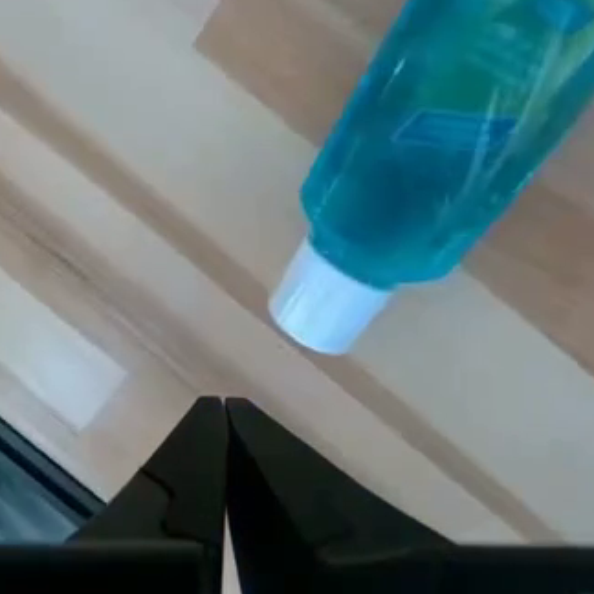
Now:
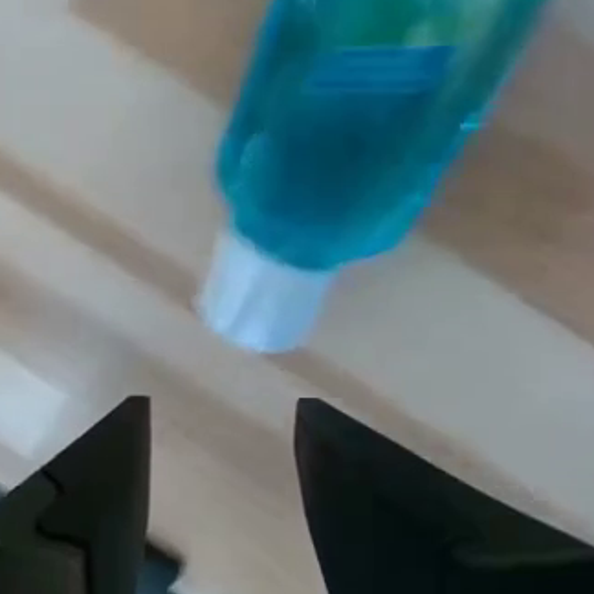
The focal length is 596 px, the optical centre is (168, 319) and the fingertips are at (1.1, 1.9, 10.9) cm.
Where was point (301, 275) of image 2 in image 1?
[364, 291]
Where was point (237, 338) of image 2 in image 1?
[300, 338]
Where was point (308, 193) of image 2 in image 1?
[381, 223]
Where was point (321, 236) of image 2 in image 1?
[386, 261]
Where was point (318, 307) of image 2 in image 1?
[371, 319]
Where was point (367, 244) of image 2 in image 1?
[423, 272]
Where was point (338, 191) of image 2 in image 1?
[406, 225]
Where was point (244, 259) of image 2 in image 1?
[319, 272]
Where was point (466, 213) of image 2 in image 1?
[507, 257]
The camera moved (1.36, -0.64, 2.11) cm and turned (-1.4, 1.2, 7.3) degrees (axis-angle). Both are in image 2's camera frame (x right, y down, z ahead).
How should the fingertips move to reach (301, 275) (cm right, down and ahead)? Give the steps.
Same point in image 1: (364, 291)
Lens distortion: small
With the camera's turn undone = (364, 291) rotated by (1.4, -1.2, -7.3) degrees = (345, 253)
Disparity in x = 345 - 301 = 44 px
Pixels from centre = 345 - 168 = 177 px
Depth = (focal length * move right - pixels from centre * move ahead) / disparity = (596 * 1.36 - 177 * 2.11) / 44 = (810.56 - 373.47) / 44 = 437.09 / 44 = 9.9 cm
Right of the camera = (x - centre x) * depth / focal length = (301 - 168) * 9.9 / 596 = 2.2 cm
Down from the camera = (y - centre y) * depth / focal length = (275 - 319) * 9.9 / 596 = -0.7 cm
From the fingertips = (right, down, depth) - fingertips = (2.2, -0.7, 9.9) - (1.1, 1.9, 10.9) = (1.1, -2.6, -1.0) cm
If I closed now, would that point be between the fingertips? no
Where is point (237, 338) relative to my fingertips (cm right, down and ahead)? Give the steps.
Same point in image 1: (300, 338)
Lens distortion: small
With the camera's turn undone = (300, 338) rotated by (1.4, -1.2, -7.3) degrees = (287, 307)
Disparity in x = 287 - 237 = 50 px
Pixels from centre = 287 - 168 = 119 px
Depth = (focal length * move right - pixels from centre * move ahead) / disparity = (596 * 1.36 - 119 * 2.11) / 50 = (810.56 - 251.09) / 50 = 559.47 / 50 = 11.2 cm
Right of the camera = (x - centre x) * depth / focal length = (237 - 168) * 11.2 / 596 = 1.3 cm
Down from the camera = (y - centre y) * depth / focal length = (338 - 319) * 11.2 / 596 = 0.4 cm
From the fingertips = (right, down, depth) - fingertips = (1.3, 0.4, 11.2) - (1.1, 1.9, 10.9) = (0.2, -1.5, 0.3) cm
If I closed now, would that point be between the fingertips? maybe
